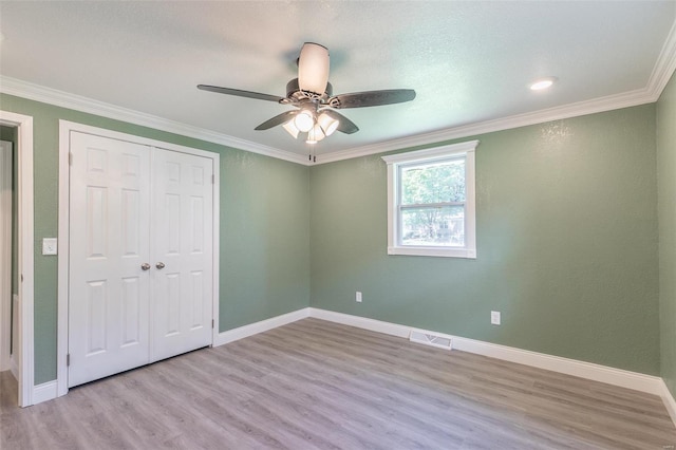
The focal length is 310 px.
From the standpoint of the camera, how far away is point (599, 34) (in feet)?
5.78

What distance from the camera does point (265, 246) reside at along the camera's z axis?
4.15 metres

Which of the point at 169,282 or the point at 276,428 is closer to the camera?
the point at 276,428

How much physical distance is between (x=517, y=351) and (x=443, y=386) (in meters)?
0.99

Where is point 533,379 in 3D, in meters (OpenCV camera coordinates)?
(1.72, 1.36, 2.69)

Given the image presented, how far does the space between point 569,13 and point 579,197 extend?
1757mm

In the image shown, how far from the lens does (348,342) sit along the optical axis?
3637 millimetres

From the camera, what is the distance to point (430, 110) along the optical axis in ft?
9.43

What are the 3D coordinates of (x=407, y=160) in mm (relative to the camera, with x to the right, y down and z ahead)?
(857, -805, 3811)

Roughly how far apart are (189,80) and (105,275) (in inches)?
73.3

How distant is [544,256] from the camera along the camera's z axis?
9.61 ft

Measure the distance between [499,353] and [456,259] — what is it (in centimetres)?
102

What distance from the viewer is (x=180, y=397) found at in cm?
243

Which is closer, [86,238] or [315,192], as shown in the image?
[86,238]

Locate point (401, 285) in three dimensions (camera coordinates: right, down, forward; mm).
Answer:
(799, 760, 3846)

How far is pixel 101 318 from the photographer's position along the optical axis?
2725 mm

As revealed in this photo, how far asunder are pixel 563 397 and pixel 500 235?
146 centimetres

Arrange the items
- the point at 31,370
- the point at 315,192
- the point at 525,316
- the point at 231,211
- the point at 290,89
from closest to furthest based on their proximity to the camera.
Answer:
the point at 290,89, the point at 31,370, the point at 525,316, the point at 231,211, the point at 315,192

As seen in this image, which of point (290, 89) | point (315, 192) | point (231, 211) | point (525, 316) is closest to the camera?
point (290, 89)

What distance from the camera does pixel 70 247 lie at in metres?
2.55

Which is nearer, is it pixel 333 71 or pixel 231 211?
pixel 333 71

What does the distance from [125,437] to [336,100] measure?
2.54 metres

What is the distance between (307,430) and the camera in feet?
6.68
